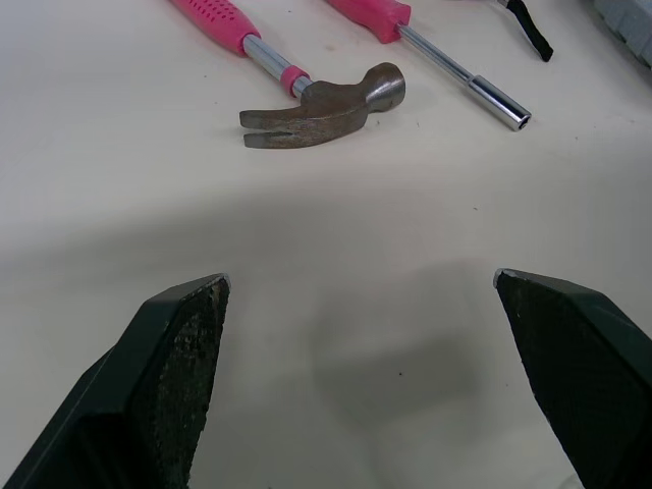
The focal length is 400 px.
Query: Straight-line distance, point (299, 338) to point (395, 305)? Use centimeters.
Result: Roughly 3.3 centimeters.
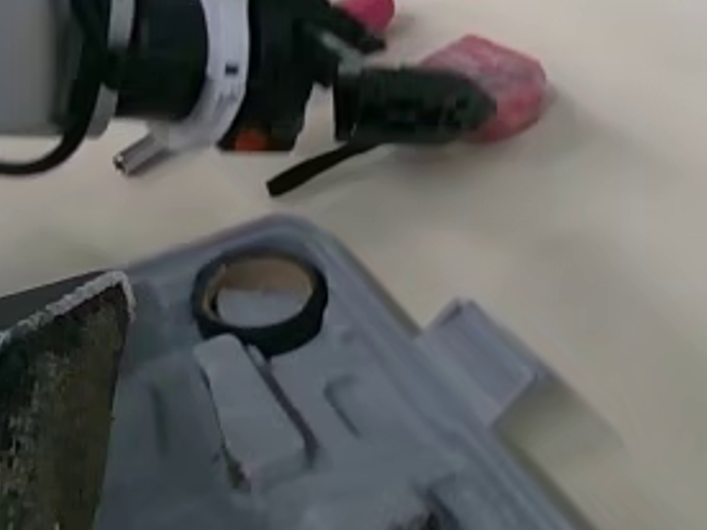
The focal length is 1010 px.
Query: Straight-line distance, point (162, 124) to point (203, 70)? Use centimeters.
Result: Roughly 2.9 centimeters.
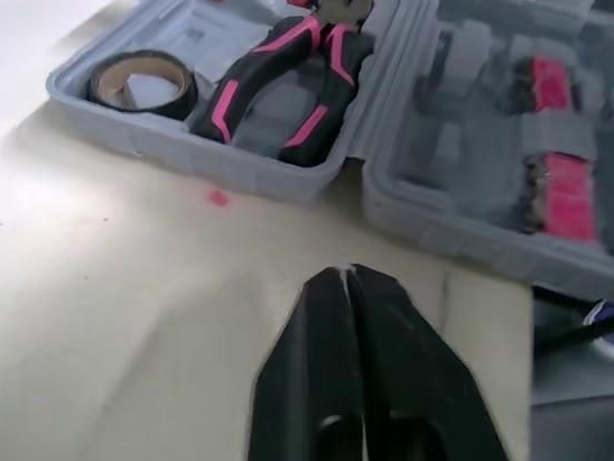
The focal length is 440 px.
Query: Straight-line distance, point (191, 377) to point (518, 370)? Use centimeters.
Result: Roughly 10.7 centimeters.
